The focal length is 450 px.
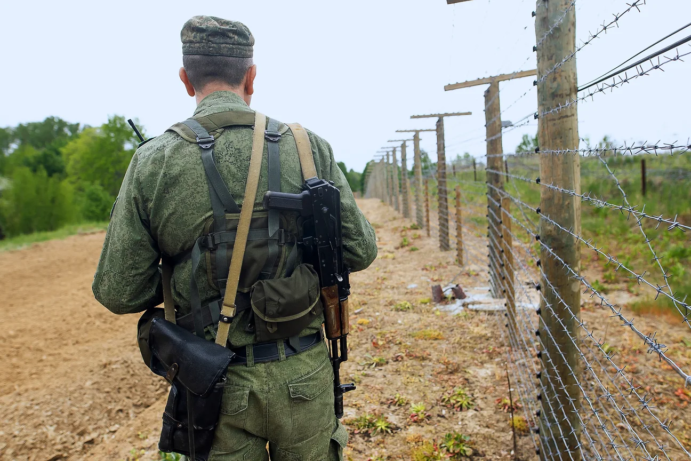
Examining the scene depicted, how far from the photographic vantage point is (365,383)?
3.57 m

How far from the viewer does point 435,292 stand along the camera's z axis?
5.24m

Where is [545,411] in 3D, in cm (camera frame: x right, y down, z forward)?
(98, 89, 220)

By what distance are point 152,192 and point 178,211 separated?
4.3 inches

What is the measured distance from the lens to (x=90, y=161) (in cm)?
4031

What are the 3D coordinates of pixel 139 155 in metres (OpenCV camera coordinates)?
(-0.73, -0.27, 1.58)

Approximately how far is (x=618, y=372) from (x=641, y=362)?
247cm

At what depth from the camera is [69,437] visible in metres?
3.39

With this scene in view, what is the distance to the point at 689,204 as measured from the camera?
26.5 feet

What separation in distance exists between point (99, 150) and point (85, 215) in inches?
417

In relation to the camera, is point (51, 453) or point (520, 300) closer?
point (51, 453)

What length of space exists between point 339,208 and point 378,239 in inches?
351

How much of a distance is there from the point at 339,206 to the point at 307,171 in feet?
0.59

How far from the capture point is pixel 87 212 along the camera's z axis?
3209 centimetres

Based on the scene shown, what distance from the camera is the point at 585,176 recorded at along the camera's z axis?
13016mm

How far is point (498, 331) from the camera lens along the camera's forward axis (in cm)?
423

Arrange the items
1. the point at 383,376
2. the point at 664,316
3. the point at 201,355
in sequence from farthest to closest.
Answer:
the point at 664,316 > the point at 383,376 > the point at 201,355

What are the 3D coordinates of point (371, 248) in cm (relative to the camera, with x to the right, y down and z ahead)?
(11, 8, 184)

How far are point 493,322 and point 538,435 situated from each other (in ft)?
6.75

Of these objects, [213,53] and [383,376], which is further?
[383,376]

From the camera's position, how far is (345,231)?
5.82 ft

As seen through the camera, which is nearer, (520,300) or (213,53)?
(213,53)

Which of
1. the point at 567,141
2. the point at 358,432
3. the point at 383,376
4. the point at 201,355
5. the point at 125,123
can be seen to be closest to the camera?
the point at 201,355
